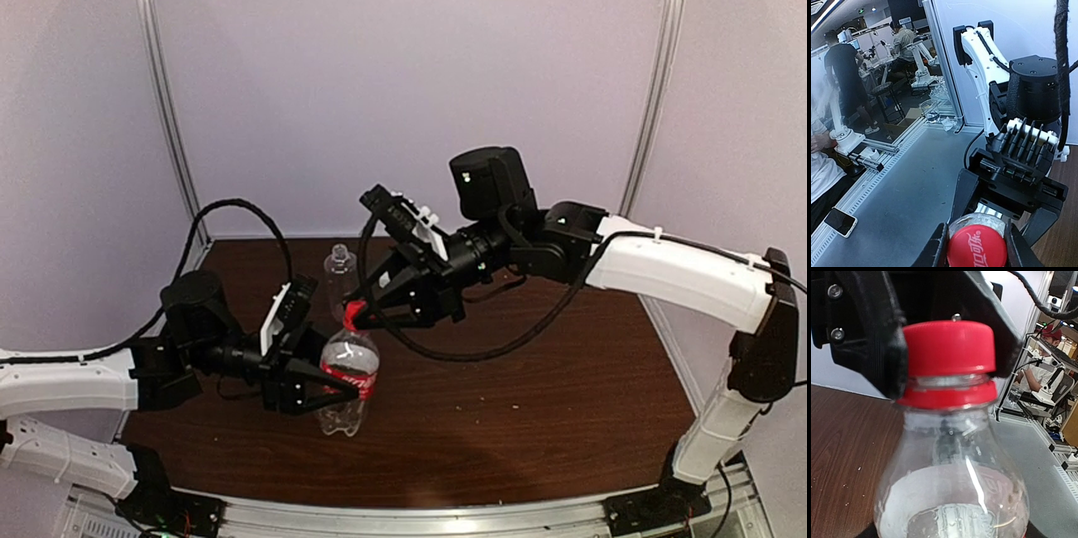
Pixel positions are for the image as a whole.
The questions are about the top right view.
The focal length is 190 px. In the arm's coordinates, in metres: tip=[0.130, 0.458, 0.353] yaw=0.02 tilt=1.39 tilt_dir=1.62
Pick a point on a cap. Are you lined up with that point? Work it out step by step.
Cap: pixel (976, 247)
Spot straight below the gripper: (976, 233)
Error right in the picture ≈ 0.002 m
Error up in the picture ≈ -0.013 m
Picture right, in the arm's axes = (cos(yaw), sin(yaw)) = (cos(0.02), sin(0.02)) = (1.000, 0.020)
Picture up, in the arm's axes = (-sin(yaw), cos(yaw)) = (-0.020, 1.000)
Move = error right × picture right + error up × picture up = 0.002 × (1.000, 0.020) + (-0.013) × (-0.020, 1.000) = (0.002, -0.013) m
Goal = tip + move = (0.130, 0.458) + (0.002, -0.013) = (0.132, 0.445) m
Distance to move = √(0.002² + (-0.013)²) = 0.013 m
Lined up (within 0.02 m)? 0.013 < 0.02, so yes
